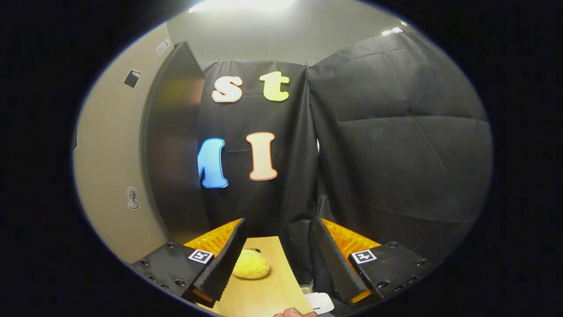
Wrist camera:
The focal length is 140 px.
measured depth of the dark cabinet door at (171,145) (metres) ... 0.284
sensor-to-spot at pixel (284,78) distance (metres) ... 0.784
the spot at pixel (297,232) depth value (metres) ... 0.797
